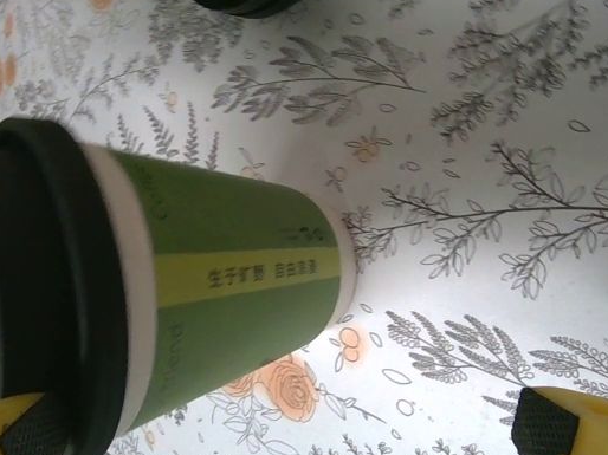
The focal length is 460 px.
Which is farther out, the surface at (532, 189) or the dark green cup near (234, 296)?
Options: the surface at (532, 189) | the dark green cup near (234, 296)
the surface at (532, 189)
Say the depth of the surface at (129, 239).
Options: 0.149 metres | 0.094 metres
0.094 metres
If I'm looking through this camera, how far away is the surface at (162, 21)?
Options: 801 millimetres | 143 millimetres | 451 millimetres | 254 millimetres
254 millimetres
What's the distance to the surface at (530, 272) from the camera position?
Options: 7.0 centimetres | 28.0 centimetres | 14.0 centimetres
14.0 centimetres
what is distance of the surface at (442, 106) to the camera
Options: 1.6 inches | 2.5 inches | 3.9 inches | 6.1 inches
6.1 inches
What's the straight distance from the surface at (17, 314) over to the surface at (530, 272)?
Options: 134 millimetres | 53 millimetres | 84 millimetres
134 millimetres
